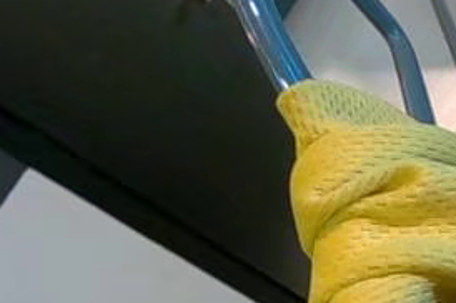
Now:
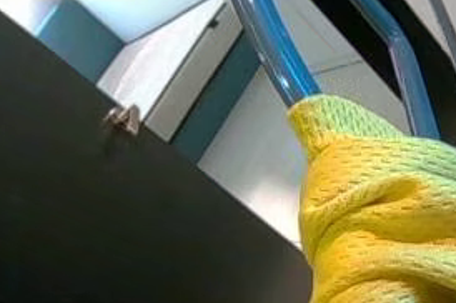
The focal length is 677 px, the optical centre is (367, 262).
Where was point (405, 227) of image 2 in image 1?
moved
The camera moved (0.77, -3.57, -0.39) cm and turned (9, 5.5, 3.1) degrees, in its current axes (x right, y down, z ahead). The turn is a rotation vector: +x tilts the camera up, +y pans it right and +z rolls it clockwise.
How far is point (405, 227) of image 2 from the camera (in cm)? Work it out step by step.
In image 1: it moved, so can't triangulate
Estimated depth ≈ 9.2 cm
